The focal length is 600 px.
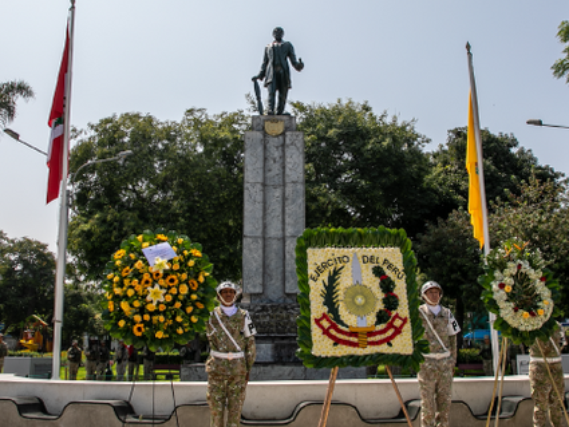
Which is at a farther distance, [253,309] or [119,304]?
[253,309]

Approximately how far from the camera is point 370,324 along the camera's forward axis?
7.15 meters

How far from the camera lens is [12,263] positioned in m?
62.5

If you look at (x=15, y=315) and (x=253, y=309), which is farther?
(x=15, y=315)

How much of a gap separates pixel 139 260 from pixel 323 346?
96.2 inches

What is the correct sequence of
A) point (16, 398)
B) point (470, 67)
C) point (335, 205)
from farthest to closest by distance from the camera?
point (335, 205)
point (470, 67)
point (16, 398)

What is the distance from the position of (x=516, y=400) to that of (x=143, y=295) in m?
6.14

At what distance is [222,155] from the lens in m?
29.8

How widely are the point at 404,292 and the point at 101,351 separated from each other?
18256mm

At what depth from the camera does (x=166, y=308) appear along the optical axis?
7.27 metres

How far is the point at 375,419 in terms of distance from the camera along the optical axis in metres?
8.64

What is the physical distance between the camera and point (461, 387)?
31.1 ft

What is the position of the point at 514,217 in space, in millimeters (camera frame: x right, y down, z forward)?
(9952, 171, 25703)

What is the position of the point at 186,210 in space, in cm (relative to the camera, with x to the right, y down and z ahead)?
(-444, -12, 2784)

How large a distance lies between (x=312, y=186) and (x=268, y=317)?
14.6m

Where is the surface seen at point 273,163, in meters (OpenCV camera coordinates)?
(-0.26, -1.25, 15.34)

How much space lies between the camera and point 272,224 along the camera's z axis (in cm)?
1506

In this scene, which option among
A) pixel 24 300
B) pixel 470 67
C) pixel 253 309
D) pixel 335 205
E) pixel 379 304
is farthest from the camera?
pixel 24 300

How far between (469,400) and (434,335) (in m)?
2.30

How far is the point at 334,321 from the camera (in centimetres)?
713

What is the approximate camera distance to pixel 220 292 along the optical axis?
305 inches

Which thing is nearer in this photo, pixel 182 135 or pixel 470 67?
pixel 470 67

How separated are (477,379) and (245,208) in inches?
287
